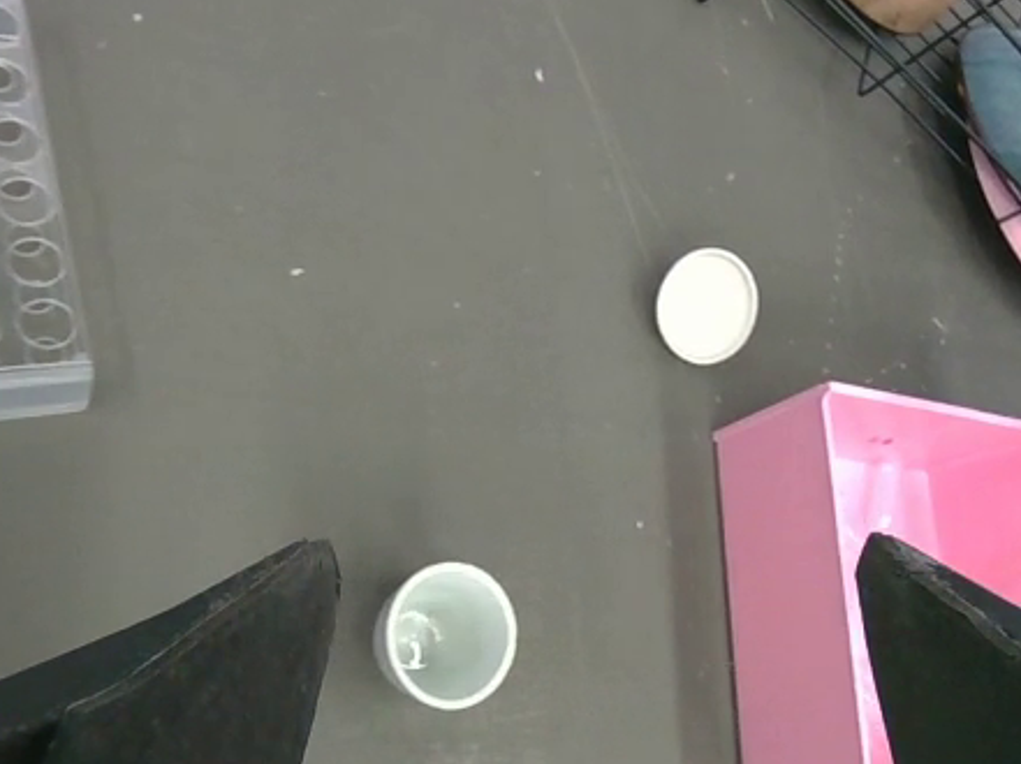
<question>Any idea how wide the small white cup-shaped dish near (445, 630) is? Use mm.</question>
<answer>~46 millimeters</answer>
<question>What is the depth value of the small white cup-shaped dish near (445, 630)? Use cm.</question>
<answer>~31.4 centimeters</answer>
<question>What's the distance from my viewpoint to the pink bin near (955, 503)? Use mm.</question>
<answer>~469 millimeters</answer>
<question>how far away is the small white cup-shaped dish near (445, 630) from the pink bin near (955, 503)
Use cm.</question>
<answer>~28.8 centimeters</answer>
